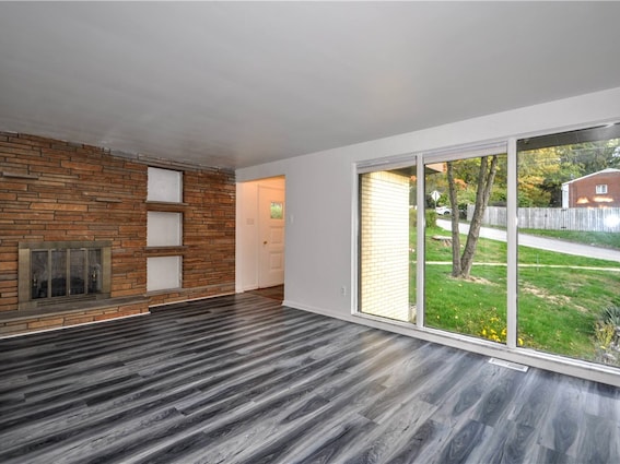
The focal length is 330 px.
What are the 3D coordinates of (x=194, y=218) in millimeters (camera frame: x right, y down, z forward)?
(-2075, -236, 6028)

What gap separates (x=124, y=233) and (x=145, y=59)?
3.49 metres

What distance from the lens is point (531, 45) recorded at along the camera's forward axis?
2.10 metres

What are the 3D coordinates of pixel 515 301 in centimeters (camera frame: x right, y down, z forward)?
(209, 71, 327)

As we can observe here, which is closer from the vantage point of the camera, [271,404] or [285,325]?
[271,404]

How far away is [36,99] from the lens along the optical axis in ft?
10.5

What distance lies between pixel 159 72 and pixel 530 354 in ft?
13.5

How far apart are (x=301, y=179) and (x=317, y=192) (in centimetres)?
44

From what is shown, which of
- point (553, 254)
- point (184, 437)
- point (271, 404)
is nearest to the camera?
point (184, 437)

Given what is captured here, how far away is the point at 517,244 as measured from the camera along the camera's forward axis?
3.29 metres

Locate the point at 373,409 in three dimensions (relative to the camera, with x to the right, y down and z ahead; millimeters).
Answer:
(457, 1277, 2346)

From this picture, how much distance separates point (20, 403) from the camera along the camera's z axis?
2.51m

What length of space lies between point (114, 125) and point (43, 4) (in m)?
2.22

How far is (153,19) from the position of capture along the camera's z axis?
1950 mm

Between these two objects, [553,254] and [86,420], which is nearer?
[86,420]

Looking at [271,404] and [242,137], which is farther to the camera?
[242,137]

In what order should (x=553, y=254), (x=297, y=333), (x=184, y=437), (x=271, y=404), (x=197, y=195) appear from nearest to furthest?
(x=184, y=437) < (x=271, y=404) < (x=553, y=254) < (x=297, y=333) < (x=197, y=195)

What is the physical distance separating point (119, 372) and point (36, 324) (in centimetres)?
216

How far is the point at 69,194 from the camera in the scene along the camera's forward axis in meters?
4.71

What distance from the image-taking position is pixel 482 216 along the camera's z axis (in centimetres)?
360

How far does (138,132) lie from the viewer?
4.22 meters

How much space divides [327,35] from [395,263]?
306cm

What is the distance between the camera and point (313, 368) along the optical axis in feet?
10.0
